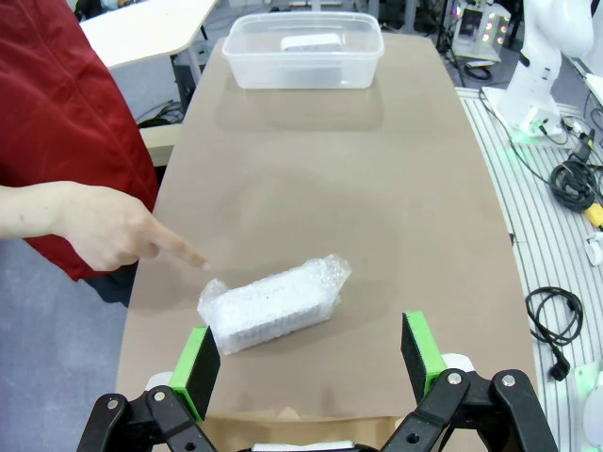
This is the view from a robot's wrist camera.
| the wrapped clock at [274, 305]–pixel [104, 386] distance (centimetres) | 134.7 |
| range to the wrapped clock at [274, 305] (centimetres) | 37.9 |
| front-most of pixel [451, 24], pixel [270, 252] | pixel [270, 252] |
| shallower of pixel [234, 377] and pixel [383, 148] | pixel [234, 377] |
